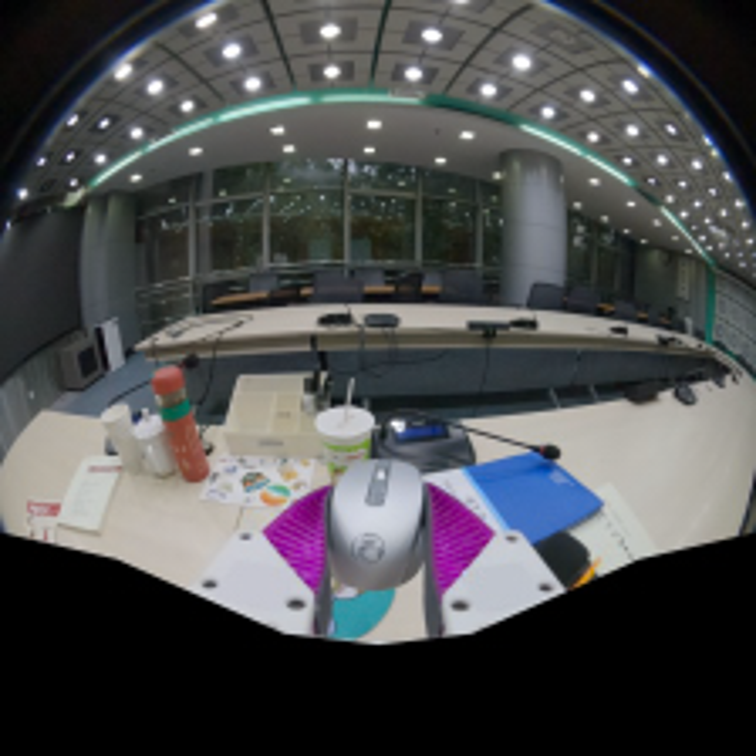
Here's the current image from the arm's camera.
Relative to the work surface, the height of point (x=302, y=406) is 8.1 centimetres.
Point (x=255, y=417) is 6.7 centimetres above the work surface.
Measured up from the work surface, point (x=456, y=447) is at 3.7 centimetres.
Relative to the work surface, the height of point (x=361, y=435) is 13.0 centimetres.
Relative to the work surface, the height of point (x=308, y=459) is 0.0 centimetres.
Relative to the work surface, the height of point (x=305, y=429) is 5.5 centimetres.
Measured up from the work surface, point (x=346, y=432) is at 13.5 centimetres.
